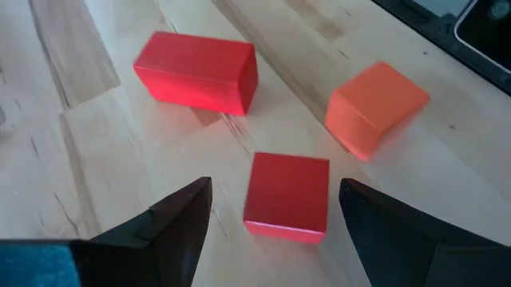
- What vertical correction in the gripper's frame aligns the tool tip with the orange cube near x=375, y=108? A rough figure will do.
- It's 3 centimeters up.
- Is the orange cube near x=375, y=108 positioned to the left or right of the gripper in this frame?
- Right, that's it.
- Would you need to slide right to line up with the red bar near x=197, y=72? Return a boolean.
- false
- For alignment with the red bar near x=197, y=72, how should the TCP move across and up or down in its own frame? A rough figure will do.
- Shift 4 centimeters left and 5 centimeters up.
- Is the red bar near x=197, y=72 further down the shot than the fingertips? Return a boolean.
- False.
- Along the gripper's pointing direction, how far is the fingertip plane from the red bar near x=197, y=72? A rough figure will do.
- Still 4 centimeters.
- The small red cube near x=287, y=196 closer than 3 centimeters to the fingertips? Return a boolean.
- true
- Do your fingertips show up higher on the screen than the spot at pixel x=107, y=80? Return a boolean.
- False.
